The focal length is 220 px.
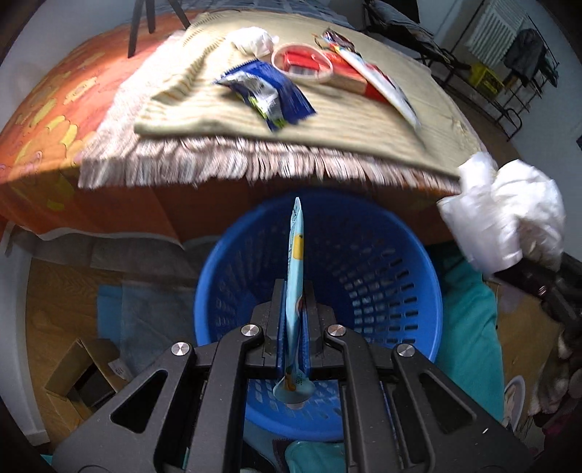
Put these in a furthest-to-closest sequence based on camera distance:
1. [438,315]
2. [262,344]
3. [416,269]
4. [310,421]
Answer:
[416,269], [438,315], [310,421], [262,344]

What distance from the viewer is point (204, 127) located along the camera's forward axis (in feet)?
0.51

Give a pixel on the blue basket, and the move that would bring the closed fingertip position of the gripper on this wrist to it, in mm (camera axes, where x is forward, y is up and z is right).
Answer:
(400, 276), offset (126, -24, 137)

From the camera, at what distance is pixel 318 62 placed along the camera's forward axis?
208 millimetres

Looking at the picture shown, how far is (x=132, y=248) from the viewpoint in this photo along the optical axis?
1.281 feet

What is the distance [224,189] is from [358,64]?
217mm

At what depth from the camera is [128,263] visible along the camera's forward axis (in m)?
0.38

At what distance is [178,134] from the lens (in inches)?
5.97

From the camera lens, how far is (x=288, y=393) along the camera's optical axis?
0.07 metres

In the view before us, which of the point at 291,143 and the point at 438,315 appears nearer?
the point at 291,143

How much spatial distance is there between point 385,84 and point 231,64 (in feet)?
0.59

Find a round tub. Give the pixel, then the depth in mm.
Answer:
(301, 63), 197 mm

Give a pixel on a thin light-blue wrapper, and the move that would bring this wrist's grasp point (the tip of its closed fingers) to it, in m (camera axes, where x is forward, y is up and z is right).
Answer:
(297, 254), offset (-0.023, 0.023, 0.003)

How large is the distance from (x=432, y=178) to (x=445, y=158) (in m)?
0.06

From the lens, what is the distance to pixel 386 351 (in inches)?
2.42

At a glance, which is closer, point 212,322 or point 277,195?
point 212,322

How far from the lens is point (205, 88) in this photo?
0.588 feet

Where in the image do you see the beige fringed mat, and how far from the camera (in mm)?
(363, 127), 202 mm

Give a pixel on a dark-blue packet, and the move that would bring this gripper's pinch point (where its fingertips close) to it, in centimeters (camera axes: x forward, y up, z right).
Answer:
[269,91], offset (3.2, 15.2, -1.9)

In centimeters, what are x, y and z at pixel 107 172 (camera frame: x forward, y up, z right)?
(13.5, 4.8, -15.3)

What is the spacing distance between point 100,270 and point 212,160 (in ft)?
1.42

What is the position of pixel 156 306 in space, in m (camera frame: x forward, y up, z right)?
(0.359, -0.147, -0.260)
